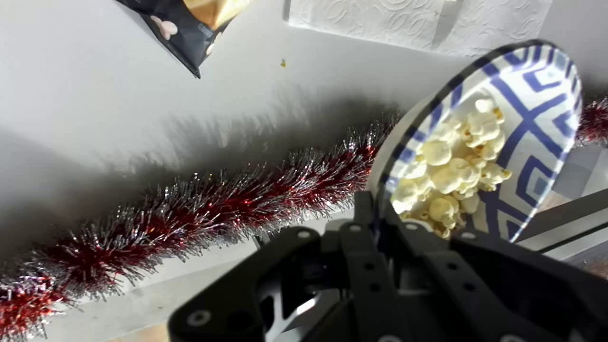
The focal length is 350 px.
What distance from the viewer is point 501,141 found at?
181 millimetres

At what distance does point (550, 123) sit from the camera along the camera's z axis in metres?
0.173

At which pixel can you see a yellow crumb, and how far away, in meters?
[283,62], 0.335 meters

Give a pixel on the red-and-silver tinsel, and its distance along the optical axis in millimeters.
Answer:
[238, 212], 354 millimeters

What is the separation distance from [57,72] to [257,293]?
271 mm

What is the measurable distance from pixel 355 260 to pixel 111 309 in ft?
1.268

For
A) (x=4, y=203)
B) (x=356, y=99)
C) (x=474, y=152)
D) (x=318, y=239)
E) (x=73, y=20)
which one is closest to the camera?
(x=318, y=239)

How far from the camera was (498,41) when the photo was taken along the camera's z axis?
1.427 ft

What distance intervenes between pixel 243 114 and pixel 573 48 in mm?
485

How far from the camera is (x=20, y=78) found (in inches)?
10.26

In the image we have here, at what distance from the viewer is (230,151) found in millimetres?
355

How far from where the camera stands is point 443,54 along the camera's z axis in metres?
0.406

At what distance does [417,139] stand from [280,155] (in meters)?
0.257

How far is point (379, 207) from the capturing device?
0.490 ft

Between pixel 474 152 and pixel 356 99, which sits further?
pixel 356 99

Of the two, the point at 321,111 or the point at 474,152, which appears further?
the point at 321,111

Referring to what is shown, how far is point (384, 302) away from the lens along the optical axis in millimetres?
84

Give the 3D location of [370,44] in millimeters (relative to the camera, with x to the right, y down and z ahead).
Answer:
(66, -133, 362)

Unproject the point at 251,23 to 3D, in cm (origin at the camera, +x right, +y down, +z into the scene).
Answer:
(-4.8, -13.1, 30.6)
